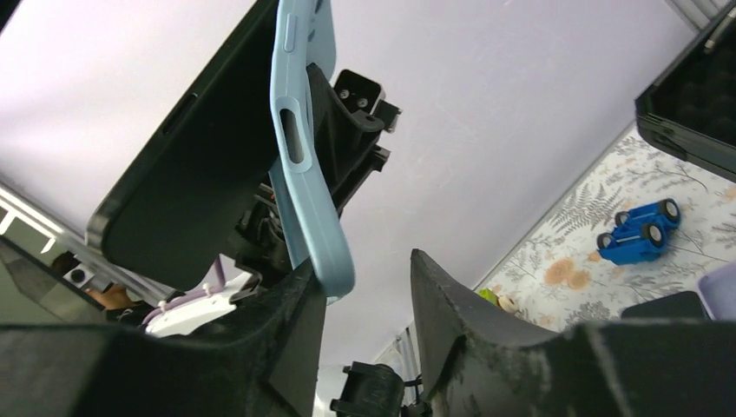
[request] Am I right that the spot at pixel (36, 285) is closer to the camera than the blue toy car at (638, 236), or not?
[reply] No
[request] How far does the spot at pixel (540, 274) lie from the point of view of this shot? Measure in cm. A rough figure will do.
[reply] 54 centimetres
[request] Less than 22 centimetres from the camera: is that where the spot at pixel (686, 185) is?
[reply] No
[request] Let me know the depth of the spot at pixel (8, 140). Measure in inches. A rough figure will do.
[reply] 27 inches
